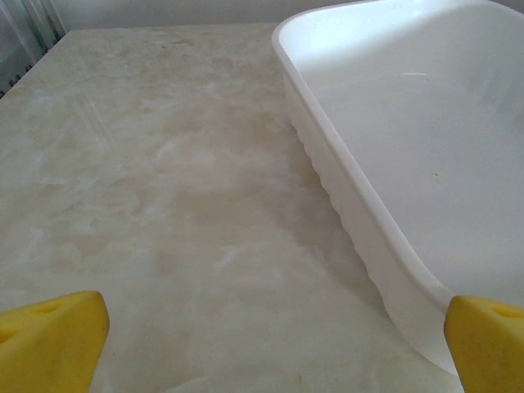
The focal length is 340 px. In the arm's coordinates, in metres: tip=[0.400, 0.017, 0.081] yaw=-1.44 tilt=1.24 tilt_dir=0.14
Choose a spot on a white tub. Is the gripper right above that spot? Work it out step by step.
White tub: at (422, 96)
Going straight down, the gripper lands at: (277, 383)
Error right in the picture ≈ 0.113 m
Error up in the picture ≈ 0.197 m
Picture right, in the arm's axes = (cos(yaw), sin(yaw)) = (cos(-1.44), sin(-1.44)) = (0.130, -0.991)
Picture up, in the arm's axes = (-sin(yaw), cos(yaw)) = (0.991, 0.130)
Move = error right · picture right + error up · picture up = 0.113 · (0.130, -0.991) + 0.197 · (0.991, 0.130) = (0.210, -0.086) m
Goal = tip + move = (0.400, 0.017) + (0.210, -0.086) = (0.610, -0.069) m
Distance to move = √(0.210² + (-0.086)²) = 0.227 m
Lined up (within 0.02 m)? 0.227 ≥ 0.02, so no
